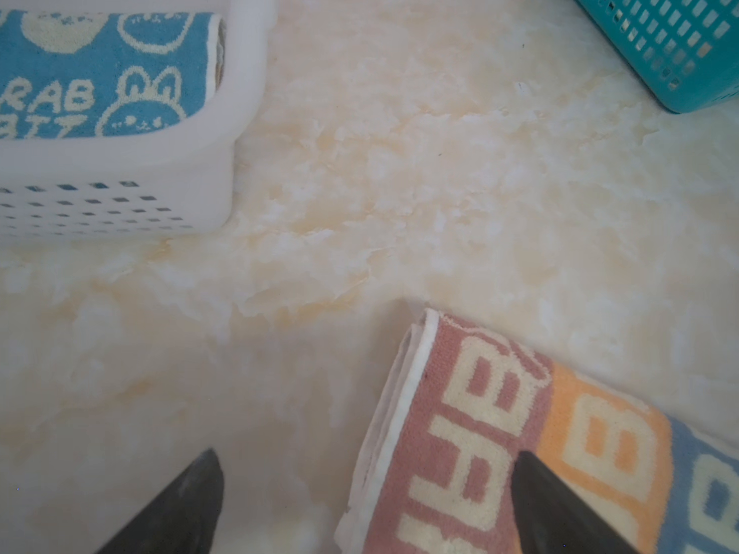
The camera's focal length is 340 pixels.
Question: which way to nudge the arm for the lettered towel at (713,513), left or right
Tell me briefly.
Answer: Should be right.

Question: Which is closer to the end-of-arm tool, the white basket at (154,193) or the teal basket at (713,39)? Tell me briefly.
Answer: closer: the white basket

Question: From the fingertips, how far forward (along the gripper axis) is the lettered towel at (713,513)? Tell me briefly.
Answer: 1.2 in from the fingertips.

Question: Say whether I should move up or down, in my camera's view, to point at the lettered towel at (713,513). Tell me briefly.
Answer: Shift down.

